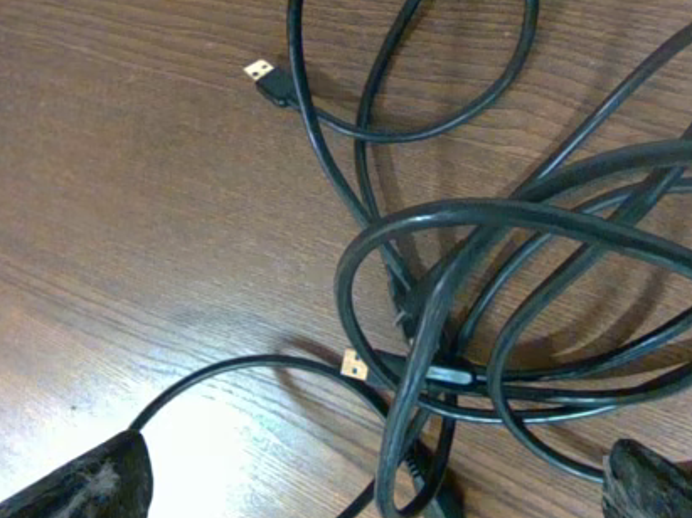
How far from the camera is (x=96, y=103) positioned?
0.356m

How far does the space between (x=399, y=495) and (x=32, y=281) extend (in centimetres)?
29.2

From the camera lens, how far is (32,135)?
388 millimetres

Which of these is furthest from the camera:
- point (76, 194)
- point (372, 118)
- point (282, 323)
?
point (76, 194)

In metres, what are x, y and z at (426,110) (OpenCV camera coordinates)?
(0.037, -0.068, 0.248)

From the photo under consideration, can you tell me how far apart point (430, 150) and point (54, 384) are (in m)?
0.299

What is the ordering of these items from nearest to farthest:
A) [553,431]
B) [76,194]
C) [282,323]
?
[553,431]
[282,323]
[76,194]

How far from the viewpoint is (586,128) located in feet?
0.689

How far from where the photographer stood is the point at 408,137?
24.7cm

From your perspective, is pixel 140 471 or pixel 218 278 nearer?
pixel 140 471

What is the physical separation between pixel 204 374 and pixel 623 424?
21.3cm

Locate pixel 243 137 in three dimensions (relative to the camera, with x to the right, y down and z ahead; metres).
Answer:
(-0.054, -0.065, 0.299)

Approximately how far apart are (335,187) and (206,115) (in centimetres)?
10.6

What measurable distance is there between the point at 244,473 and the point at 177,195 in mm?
161

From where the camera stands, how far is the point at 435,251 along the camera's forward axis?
0.806 ft

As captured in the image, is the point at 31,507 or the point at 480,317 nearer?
the point at 31,507

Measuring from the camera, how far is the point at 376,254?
261 mm

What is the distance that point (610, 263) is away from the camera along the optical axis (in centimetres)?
21.0

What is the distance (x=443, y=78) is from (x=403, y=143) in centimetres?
3.4

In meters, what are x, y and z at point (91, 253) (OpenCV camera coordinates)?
(-0.161, -0.004, 0.359)

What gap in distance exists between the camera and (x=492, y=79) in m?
0.233

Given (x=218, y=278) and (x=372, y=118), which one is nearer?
(x=372, y=118)

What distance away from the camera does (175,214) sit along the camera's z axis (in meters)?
0.323
